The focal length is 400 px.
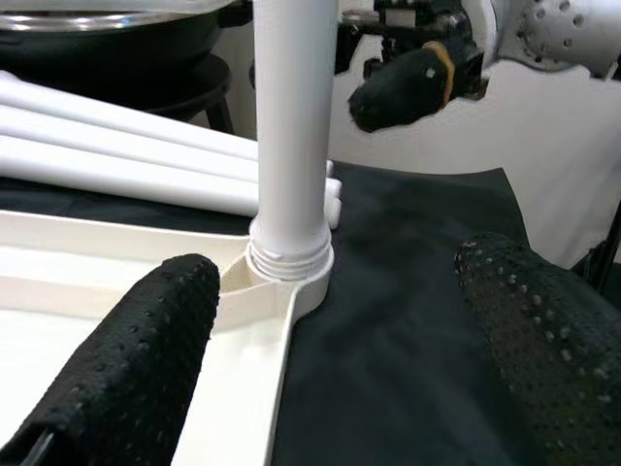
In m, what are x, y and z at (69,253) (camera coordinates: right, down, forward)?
(-0.183, 0.017, 0.306)

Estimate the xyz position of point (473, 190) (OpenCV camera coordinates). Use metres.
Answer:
(0.182, -0.044, 0.431)

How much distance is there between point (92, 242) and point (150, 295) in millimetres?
262

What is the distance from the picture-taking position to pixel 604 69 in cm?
24.0

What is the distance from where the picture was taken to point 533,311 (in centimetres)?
7.2

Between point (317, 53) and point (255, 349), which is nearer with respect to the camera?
point (317, 53)

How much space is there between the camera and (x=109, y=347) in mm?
63

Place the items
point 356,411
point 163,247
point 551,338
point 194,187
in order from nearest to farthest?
point 551,338 → point 356,411 → point 163,247 → point 194,187

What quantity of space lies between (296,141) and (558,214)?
88.4 cm

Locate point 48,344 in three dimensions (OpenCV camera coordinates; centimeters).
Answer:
(-15.7, 6.8, 24.1)

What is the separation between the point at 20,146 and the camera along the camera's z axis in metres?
0.388

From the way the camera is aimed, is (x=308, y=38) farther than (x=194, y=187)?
No

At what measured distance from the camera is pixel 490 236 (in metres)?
0.099

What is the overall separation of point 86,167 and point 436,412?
364 millimetres

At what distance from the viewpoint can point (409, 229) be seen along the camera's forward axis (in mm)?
372

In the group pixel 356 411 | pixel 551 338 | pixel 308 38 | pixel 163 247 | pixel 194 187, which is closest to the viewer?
pixel 551 338

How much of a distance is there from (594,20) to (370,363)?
0.248 meters

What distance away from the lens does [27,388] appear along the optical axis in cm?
21.8

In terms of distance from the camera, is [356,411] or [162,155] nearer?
[356,411]

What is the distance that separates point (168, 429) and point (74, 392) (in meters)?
0.020

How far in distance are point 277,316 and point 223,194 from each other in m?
0.131

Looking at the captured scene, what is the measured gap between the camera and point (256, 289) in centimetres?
25.9

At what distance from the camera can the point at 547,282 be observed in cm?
7.5
